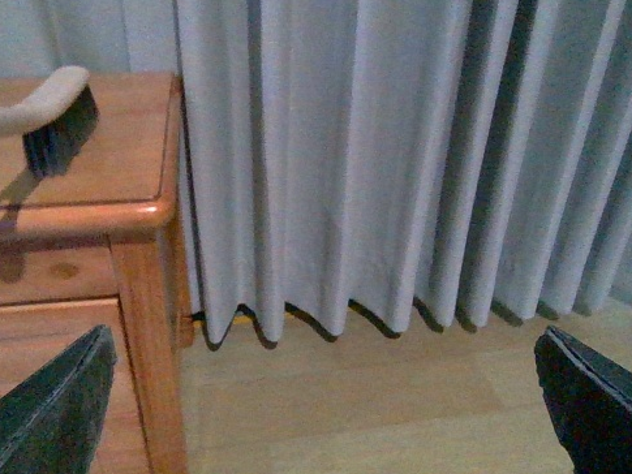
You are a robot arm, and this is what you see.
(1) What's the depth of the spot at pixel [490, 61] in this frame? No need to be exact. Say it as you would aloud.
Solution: Seventy-five centimetres.
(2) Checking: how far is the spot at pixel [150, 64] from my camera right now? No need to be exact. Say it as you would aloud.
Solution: Seventy-two centimetres.
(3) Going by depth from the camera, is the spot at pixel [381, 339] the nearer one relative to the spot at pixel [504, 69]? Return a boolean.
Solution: False
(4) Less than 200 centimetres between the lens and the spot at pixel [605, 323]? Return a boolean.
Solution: True
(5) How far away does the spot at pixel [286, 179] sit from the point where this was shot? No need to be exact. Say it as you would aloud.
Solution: Eighty-three centimetres.
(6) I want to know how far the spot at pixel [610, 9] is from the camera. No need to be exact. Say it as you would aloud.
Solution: Seventy-five centimetres.
